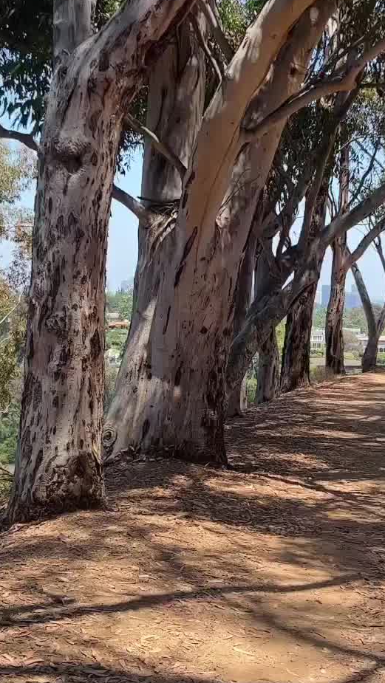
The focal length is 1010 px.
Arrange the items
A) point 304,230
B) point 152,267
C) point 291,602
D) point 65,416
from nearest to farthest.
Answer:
point 291,602
point 65,416
point 152,267
point 304,230

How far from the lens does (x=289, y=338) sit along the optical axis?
1568cm

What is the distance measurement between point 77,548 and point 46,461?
0.70 metres

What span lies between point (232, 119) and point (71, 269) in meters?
1.77

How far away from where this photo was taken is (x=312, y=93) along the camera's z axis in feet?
22.7

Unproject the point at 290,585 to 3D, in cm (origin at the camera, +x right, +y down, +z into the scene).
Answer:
(45, 113, 478)

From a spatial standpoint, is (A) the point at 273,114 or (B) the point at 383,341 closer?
(A) the point at 273,114

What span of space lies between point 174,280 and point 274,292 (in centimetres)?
416

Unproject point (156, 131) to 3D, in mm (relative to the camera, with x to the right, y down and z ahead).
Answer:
(-295, -1710, 8086)

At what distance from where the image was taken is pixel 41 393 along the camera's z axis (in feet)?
17.9

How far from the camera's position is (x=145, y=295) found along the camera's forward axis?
807 centimetres

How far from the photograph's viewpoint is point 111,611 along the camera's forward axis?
410cm

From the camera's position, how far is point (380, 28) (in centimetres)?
898

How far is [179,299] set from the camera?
7121 mm

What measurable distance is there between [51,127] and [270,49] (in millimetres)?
1734

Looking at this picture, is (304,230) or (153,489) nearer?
(153,489)

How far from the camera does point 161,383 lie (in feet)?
23.6

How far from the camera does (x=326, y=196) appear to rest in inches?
559

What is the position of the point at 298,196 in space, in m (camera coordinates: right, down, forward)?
(1.25, -1.73, 11.82)

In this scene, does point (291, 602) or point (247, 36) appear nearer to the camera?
point (291, 602)

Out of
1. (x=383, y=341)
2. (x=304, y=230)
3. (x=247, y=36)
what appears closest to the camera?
(x=247, y=36)

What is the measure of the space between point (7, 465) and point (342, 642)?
15723 mm

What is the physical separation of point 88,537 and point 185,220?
2.62 m
